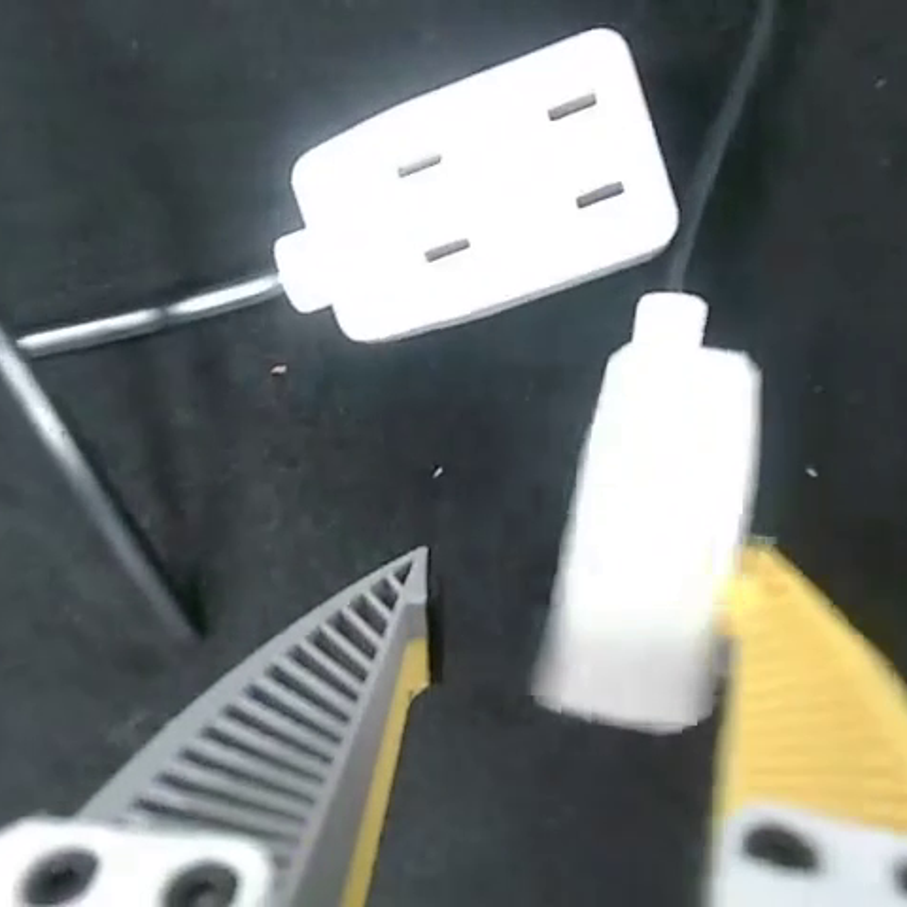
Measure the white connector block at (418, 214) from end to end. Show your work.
Physical span ≈ 5.7 cm
Endpoints: (278, 263), (655, 132)
Apparent span = √((655 − 278)² + (263 − 132)²) = 399 px
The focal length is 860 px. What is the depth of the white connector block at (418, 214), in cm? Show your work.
Depth = focal length × physical span ÷ apparent span = 860 × 5.7 ÷ 399 = 12.3 cm
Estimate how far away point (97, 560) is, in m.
0.145
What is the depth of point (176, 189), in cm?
13.9
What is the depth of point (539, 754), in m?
0.144
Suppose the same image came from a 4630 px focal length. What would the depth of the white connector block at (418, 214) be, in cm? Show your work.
Depth = focal length × physical span ÷ apparent span = 4630 × 5.7 ÷ 399 = 66.1 cm
